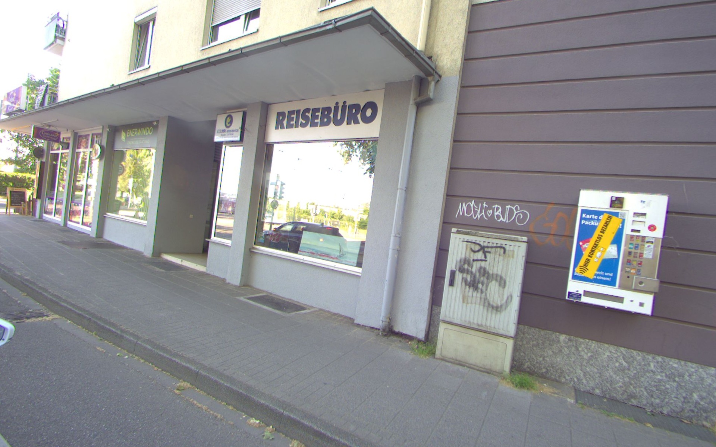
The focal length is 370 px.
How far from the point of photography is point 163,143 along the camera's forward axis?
846 centimetres

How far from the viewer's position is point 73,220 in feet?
40.1

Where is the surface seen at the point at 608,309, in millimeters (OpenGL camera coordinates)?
(2318, -681, -3427)

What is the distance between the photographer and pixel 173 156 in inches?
340

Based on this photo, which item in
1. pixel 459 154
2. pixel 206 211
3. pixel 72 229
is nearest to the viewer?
pixel 459 154

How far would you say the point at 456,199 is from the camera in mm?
4280

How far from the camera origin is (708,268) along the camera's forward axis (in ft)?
10.6

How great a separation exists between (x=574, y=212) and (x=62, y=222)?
1511 cm

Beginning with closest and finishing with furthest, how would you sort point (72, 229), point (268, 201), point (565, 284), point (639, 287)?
point (639, 287)
point (565, 284)
point (268, 201)
point (72, 229)

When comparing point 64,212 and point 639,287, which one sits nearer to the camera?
point 639,287

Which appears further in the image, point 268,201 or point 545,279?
point 268,201

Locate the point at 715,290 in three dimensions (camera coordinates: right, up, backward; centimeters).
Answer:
(312, -48, -322)

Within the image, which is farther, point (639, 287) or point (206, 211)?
point (206, 211)

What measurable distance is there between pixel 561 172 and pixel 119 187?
38.3 feet

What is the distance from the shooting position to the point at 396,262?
451 cm

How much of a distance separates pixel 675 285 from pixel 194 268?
7.67 metres

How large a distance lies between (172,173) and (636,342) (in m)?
9.01

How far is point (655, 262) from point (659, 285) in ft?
0.63

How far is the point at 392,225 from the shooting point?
4.68 meters

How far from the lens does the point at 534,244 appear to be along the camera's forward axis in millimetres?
3886

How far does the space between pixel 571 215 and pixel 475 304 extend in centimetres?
131

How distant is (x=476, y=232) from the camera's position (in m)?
4.19

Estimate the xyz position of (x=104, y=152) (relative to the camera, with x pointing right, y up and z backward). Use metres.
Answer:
(-7.33, 2.23, -10.55)
